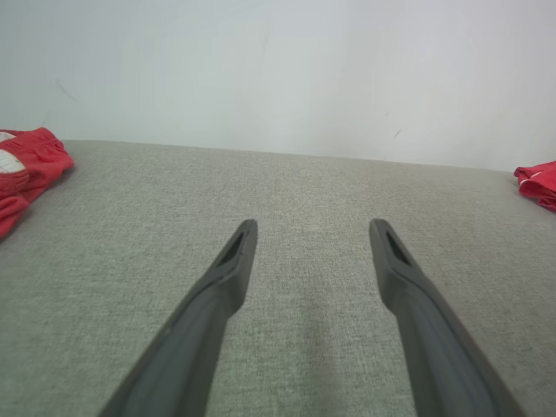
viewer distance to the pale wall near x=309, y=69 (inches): 17.8
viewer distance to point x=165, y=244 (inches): 7.4
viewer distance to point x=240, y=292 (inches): 3.4
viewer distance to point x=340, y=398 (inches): 4.7
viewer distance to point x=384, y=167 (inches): 13.6
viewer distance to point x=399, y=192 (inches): 10.9
